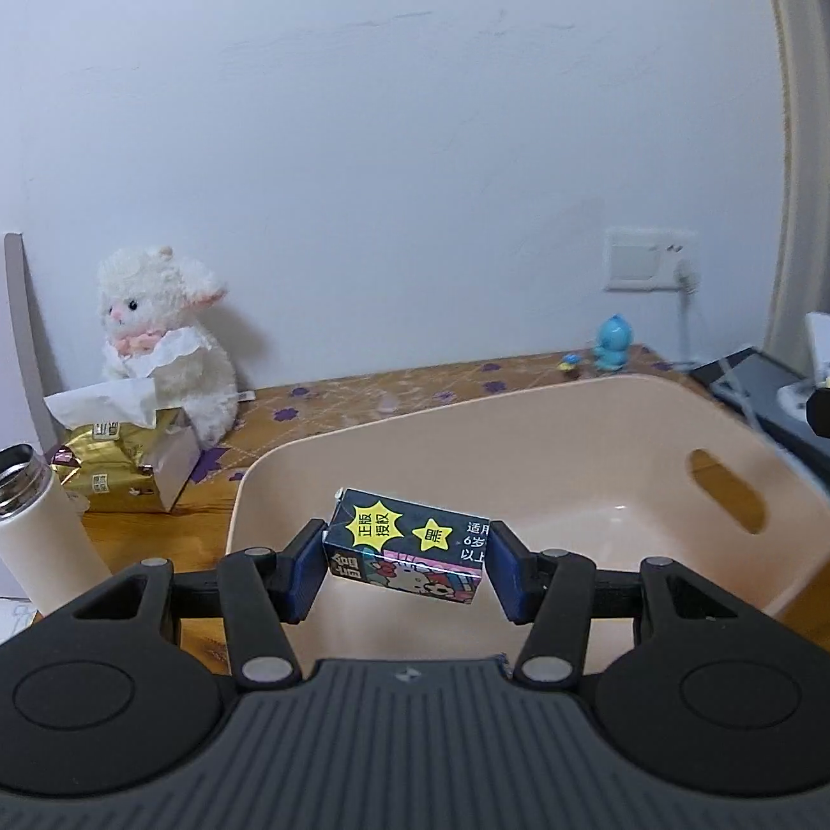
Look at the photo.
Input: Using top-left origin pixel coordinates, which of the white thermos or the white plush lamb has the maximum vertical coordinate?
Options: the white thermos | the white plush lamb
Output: the white thermos
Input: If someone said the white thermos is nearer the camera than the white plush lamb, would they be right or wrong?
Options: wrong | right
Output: right
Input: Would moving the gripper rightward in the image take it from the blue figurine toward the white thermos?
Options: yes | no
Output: no
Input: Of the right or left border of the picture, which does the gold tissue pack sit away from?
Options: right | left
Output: right
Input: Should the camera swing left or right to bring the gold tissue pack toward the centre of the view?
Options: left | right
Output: left
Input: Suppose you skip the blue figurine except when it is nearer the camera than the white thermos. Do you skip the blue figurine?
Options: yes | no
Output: yes
